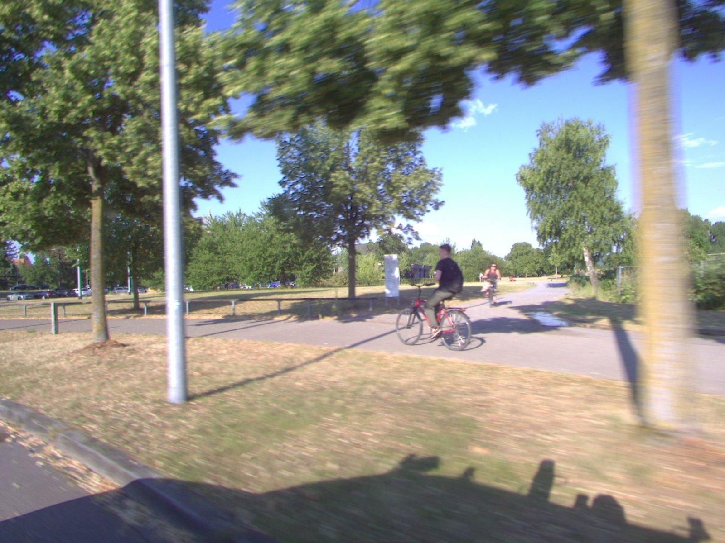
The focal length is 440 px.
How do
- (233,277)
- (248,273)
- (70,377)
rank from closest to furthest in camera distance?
(70,377) → (248,273) → (233,277)

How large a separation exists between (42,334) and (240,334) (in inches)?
262

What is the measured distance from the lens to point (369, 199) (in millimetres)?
14096

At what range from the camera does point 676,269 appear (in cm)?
306

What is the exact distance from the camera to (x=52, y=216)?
1053cm

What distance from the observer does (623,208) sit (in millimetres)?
28623

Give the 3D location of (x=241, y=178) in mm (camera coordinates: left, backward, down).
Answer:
(2484, -9350, -1849)

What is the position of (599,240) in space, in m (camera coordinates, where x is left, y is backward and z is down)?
(-15.36, -28.06, -1.97)

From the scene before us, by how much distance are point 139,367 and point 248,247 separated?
40235mm

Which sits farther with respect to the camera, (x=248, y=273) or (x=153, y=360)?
(x=248, y=273)

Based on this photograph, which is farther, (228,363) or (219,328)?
(219,328)

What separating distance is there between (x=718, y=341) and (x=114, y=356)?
1119cm

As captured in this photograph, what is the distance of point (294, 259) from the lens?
46.3 metres

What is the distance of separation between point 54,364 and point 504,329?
8985 millimetres

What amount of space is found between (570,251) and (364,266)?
40770 mm

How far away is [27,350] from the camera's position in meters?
10.5

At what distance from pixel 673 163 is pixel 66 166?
30.1 ft

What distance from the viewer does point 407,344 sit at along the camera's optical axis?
8843mm

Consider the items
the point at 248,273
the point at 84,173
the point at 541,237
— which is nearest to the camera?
the point at 84,173

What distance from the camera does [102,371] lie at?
764 cm

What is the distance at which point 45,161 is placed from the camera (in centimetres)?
794

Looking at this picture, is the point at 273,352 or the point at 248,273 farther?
the point at 248,273

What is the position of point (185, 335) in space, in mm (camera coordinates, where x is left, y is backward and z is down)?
(2092, -5382, 735)
